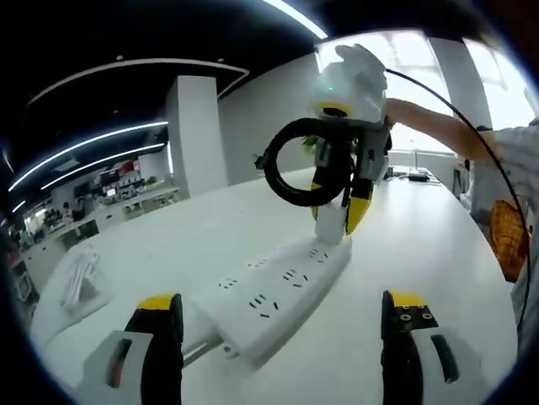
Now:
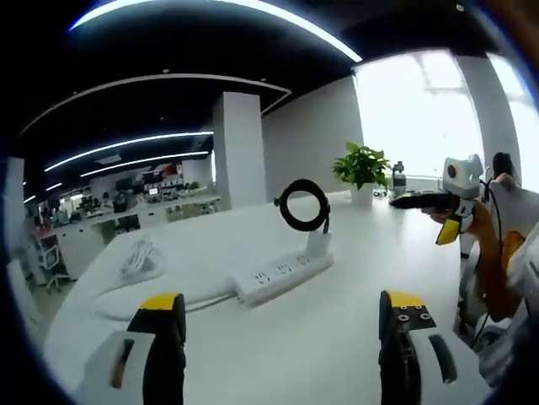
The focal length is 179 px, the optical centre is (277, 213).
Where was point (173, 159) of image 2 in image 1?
[130, 155]
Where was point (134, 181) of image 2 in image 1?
[92, 185]
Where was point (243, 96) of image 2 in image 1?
[199, 79]
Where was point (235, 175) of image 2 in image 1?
[192, 163]
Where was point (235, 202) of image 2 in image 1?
[193, 192]
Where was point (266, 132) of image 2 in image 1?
[223, 117]
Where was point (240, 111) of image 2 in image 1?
[195, 96]
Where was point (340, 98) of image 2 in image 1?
[302, 77]
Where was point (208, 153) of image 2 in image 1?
[164, 144]
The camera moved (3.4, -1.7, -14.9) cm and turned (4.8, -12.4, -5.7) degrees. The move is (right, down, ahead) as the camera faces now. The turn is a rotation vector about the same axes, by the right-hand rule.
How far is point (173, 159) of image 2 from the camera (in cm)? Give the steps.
Match in image 1: (130, 155)
Lens distortion: too large to triangulate
Estimated depth ≈ 442.3 cm
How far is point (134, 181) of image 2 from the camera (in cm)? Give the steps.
Match in image 1: (92, 185)
Lens distortion: too large to triangulate
Estimated depth ≈ 376.7 cm
